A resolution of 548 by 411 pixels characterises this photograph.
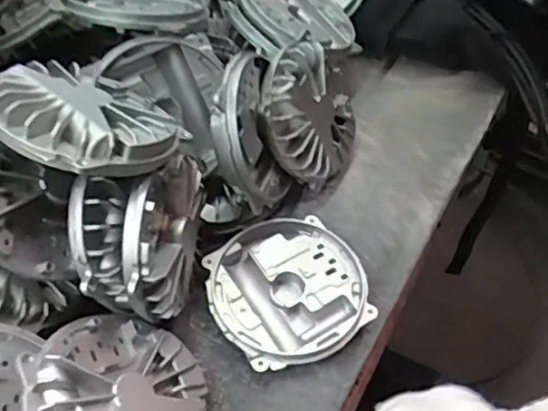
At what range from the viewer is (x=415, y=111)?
1.886 ft

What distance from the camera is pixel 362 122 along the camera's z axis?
54.9cm

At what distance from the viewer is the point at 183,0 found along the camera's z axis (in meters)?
0.49

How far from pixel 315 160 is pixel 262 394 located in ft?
0.58

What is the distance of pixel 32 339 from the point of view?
36.4cm

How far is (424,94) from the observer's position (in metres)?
0.59

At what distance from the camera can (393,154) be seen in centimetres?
53.6

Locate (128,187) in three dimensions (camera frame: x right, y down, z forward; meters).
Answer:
(-0.086, -0.011, 0.364)

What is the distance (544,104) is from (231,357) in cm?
38.3

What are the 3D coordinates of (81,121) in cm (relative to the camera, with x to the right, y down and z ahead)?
(-10.5, -4.6, 33.6)

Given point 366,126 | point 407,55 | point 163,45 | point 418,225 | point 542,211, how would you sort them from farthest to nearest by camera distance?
point 542,211, point 407,55, point 366,126, point 418,225, point 163,45

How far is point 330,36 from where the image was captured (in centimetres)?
54.9

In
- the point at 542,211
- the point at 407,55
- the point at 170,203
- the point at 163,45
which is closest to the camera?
the point at 170,203

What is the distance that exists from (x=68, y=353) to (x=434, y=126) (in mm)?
376

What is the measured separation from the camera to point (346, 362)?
42.1cm

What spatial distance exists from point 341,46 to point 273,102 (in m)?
0.13

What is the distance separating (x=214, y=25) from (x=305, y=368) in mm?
348

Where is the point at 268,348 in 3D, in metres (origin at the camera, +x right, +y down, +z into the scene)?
(-0.003, 0.094, 0.404)

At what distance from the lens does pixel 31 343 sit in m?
0.36

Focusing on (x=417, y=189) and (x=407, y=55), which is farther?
(x=407, y=55)

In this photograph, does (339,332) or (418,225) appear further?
(418,225)

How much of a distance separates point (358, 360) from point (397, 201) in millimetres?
143

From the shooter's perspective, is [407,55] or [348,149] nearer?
[348,149]
